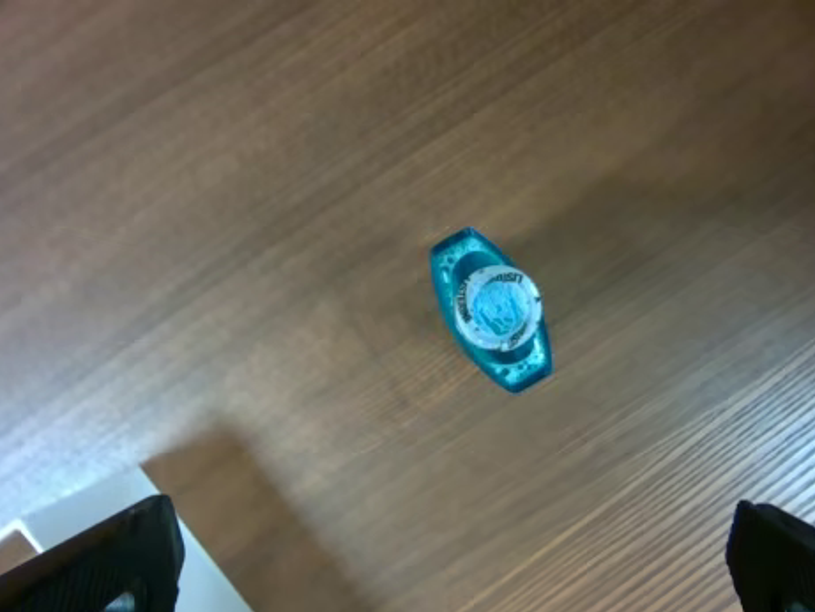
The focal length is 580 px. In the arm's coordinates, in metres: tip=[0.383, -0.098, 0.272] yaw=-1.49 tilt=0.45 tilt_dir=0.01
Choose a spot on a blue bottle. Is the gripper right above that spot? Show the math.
Blue bottle: pixel (487, 292)
Where the gripper would land: (453, 381)
Offset right in the image ≈ 0.011 m
Offset up in the image ≈ 0.047 m
Image right, in the arm's axes = (cos(yaw), sin(yaw)) = (cos(-1.49), sin(-1.49)) = (0.081, -0.997)
Image up, in the arm's axes = (-sin(yaw), cos(yaw)) = (0.997, 0.081)
Move = offset right × image right + offset up × image up = 0.011 × (0.081, -0.997) + 0.047 × (0.997, 0.081) = (0.048, -0.007) m
Goal = tip + move = (0.383, -0.098) + (0.048, -0.007) = (0.431, -0.105) m
Length of the move = √(0.048² + (-0.007)²) = 0.049 m
Lined up (within 0.02 m)? 0.049 ≥ 0.02, so no
